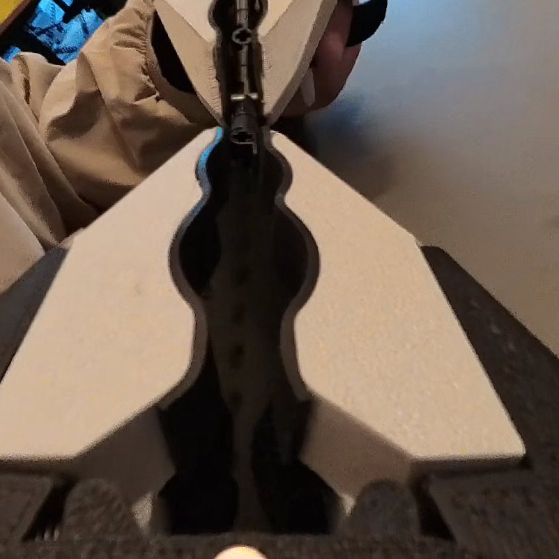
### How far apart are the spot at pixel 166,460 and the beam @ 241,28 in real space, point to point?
0.134 meters

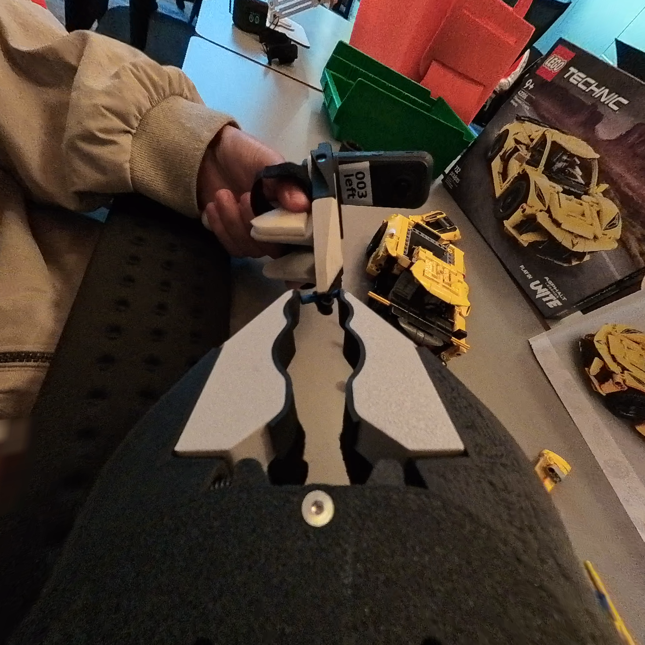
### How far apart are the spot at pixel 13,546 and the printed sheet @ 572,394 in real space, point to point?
0.512 meters

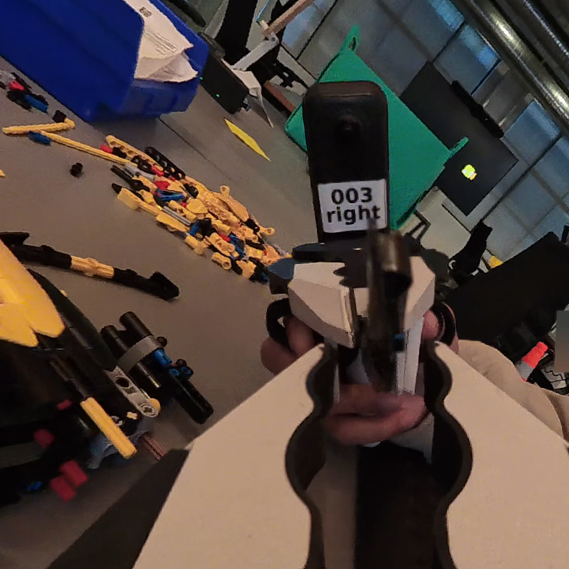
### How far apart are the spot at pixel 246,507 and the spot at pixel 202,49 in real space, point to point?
0.686 meters

